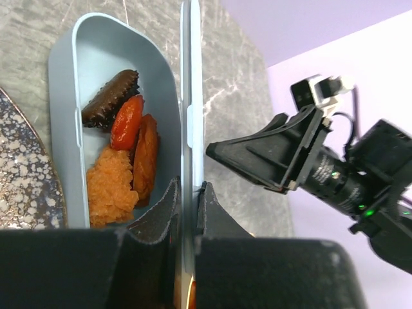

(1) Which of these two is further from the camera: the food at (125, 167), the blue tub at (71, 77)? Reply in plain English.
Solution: Depth comparison of the food at (125, 167) and the blue tub at (71, 77): the farther is the food.
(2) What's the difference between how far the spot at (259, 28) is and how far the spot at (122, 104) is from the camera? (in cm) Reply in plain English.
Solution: Along the viewing axis, the spot at (259, 28) lies beyond the spot at (122, 104) by 41.8cm.
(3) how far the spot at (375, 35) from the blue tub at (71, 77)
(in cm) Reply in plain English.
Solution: Straight-line distance, the spot at (375, 35) to the blue tub at (71, 77): 76.3cm.
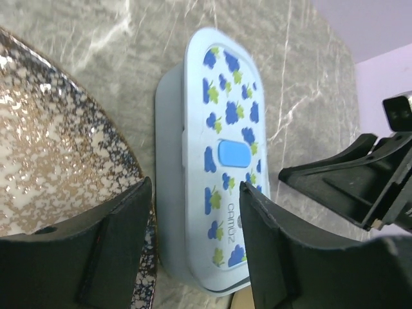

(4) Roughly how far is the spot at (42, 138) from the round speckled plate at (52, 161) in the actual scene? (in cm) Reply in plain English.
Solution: The 3D distance between the spot at (42, 138) and the round speckled plate at (52, 161) comes to 1.5cm.
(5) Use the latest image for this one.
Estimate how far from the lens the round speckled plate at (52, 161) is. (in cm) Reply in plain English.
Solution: The round speckled plate at (52, 161) sits 14.7cm from the camera.
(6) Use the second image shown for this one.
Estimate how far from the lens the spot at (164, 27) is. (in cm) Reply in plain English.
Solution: The distance between the camera and the spot at (164, 27) comes out to 23.2cm.
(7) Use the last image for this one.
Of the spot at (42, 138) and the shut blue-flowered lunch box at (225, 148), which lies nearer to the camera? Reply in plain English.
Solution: The spot at (42, 138) and the shut blue-flowered lunch box at (225, 148) differ in depth, and the closer of them is the spot at (42, 138).
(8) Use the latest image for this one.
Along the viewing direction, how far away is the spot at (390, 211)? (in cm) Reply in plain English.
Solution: From where the picture was taken, the spot at (390, 211) is about 23.4cm away.
